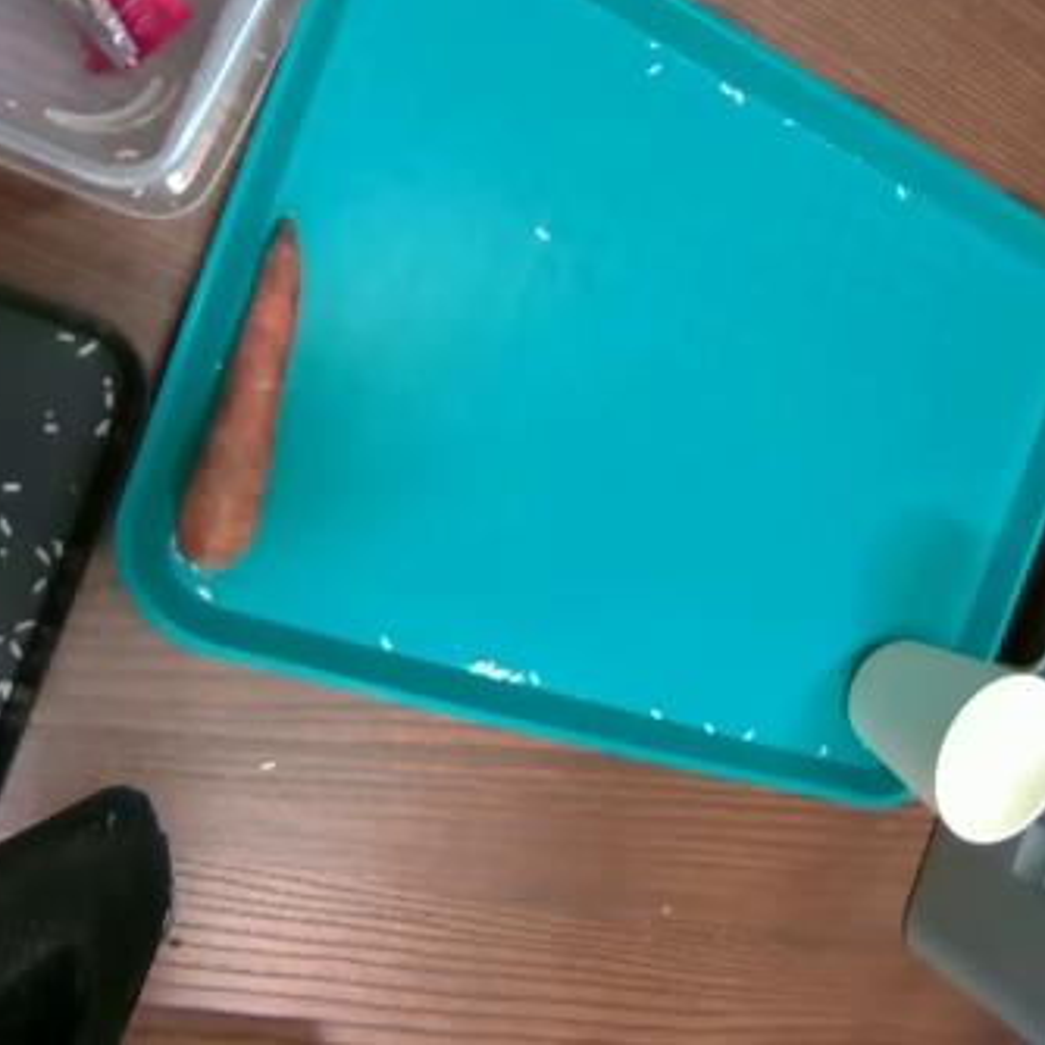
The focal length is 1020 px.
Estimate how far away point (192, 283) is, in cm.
36.3
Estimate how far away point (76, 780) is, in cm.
37.8
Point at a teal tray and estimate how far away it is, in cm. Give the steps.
Pixel: (702, 345)
Opposite edges: (502, 725), (757, 45)
Size in the image = sqrt((757 - 502)^2 + (725 - 45)^2) = 726 px
True size: about 30.3 cm
Distance = focal length * true size / size in the image = 1020 * 30.3 / 726 = 42.6 cm
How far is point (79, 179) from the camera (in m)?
0.334
